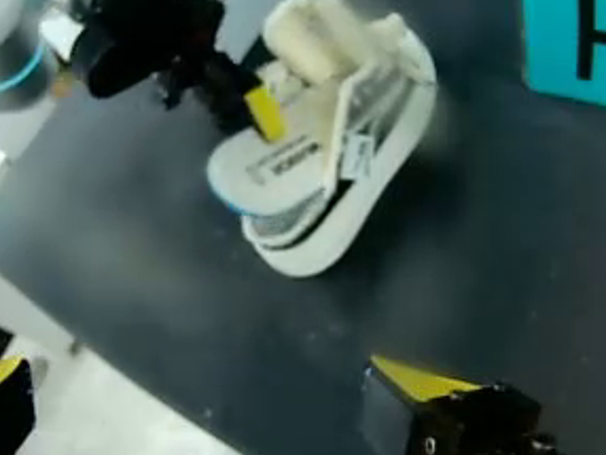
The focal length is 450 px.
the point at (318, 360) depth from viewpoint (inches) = 12
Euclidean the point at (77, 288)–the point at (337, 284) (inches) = 11
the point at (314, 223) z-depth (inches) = 13
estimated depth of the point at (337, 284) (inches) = 13
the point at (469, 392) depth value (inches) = 4
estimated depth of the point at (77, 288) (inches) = 17
